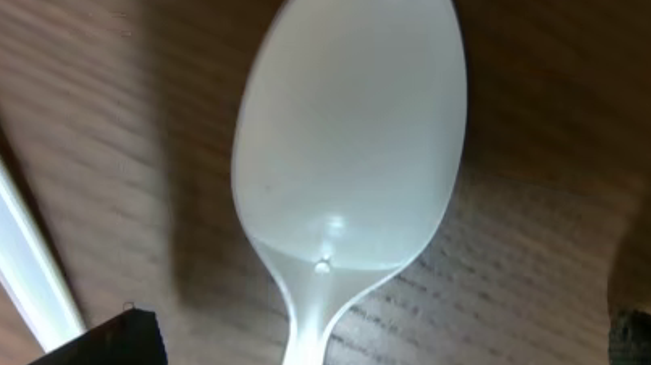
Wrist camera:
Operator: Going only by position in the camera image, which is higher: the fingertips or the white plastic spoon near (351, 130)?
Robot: the white plastic spoon near (351, 130)
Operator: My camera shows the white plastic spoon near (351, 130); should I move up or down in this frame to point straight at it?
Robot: up
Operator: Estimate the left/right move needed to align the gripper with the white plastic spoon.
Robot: left by 0.4 cm
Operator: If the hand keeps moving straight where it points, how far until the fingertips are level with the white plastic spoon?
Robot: ~1.1 cm
